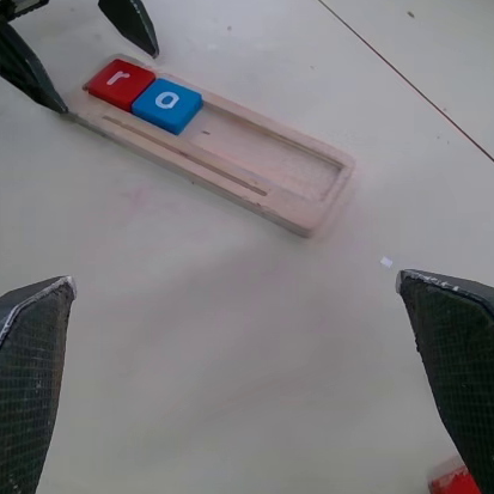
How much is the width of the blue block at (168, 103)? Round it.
approx. 0.03 m
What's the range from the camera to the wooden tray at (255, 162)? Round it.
approx. 0.26 m
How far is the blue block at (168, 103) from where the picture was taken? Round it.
approx. 0.27 m
